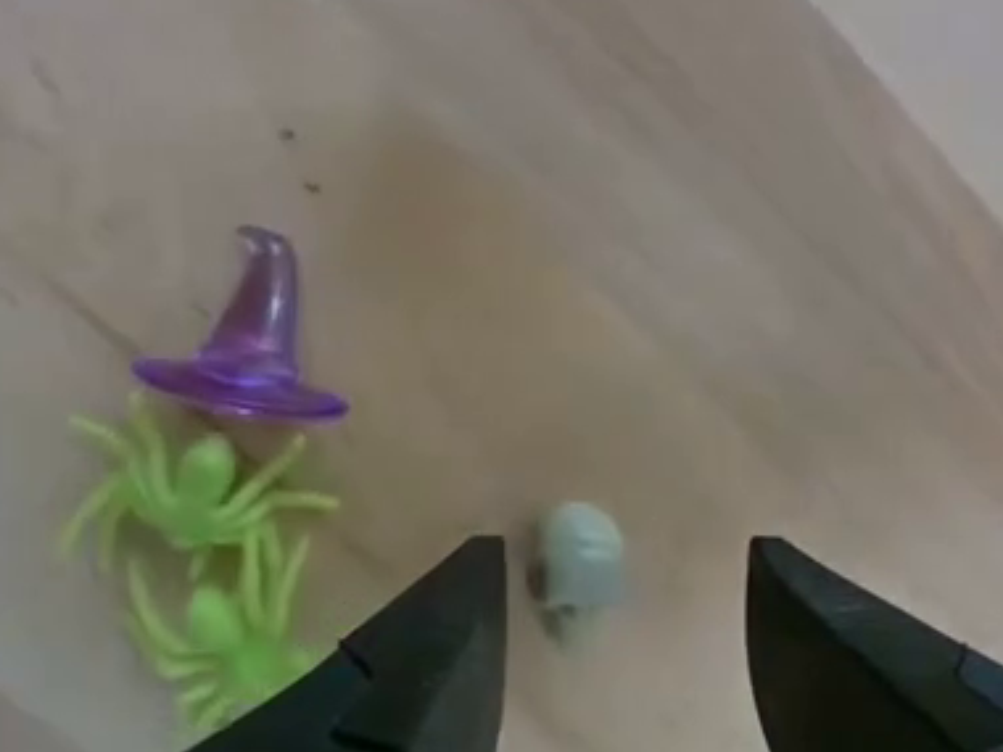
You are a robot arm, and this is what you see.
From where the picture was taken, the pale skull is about 117 millimetres away.
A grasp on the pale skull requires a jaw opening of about 13 millimetres.
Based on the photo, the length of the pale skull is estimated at 18 millimetres.
